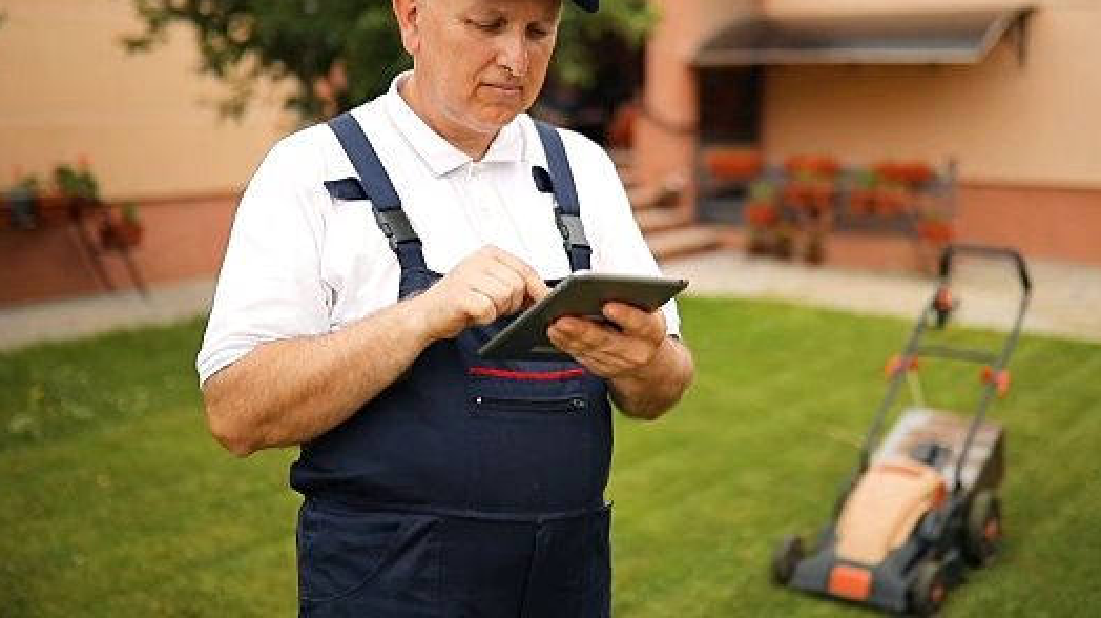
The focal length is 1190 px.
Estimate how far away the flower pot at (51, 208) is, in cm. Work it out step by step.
Edges: (35, 209), (71, 209)
True size: about 27.0 cm
Size in the image = 71 - 35 = 36 px
Distance = focal length * true size / size in the image = 1190 * 27.0 / 36 = 892.5 cm
